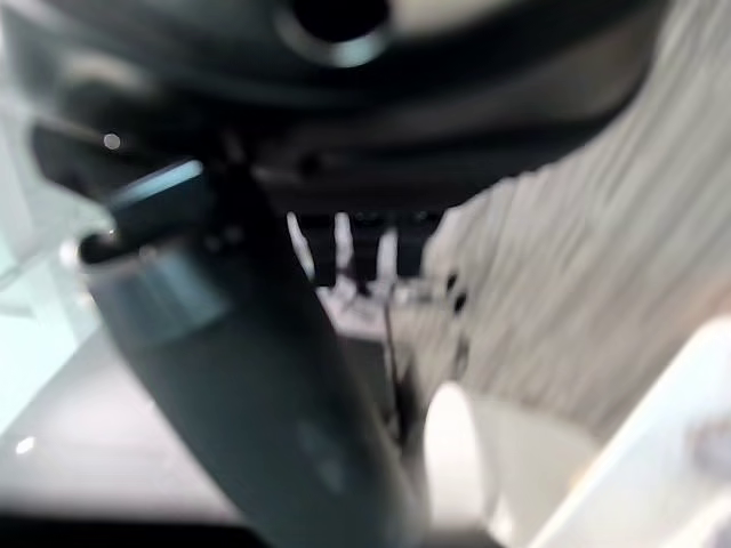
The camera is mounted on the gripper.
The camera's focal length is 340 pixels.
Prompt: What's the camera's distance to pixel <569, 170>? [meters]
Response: 1.252 metres.

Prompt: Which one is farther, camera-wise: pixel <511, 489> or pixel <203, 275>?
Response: Pixel <511, 489>.

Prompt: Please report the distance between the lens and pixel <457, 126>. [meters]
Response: 0.071 metres.

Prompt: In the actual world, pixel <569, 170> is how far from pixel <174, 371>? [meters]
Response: 1.479 metres.

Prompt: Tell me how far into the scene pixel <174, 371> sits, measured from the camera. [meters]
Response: 0.072 metres.

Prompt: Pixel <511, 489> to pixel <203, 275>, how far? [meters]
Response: 0.908 metres.

